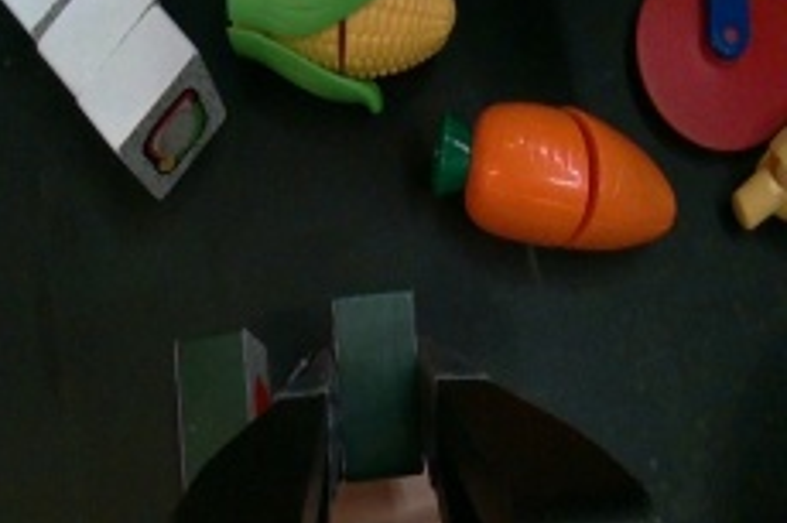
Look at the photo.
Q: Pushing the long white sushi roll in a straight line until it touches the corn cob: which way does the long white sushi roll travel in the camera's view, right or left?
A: right
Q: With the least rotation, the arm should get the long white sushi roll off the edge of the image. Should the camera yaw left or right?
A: right
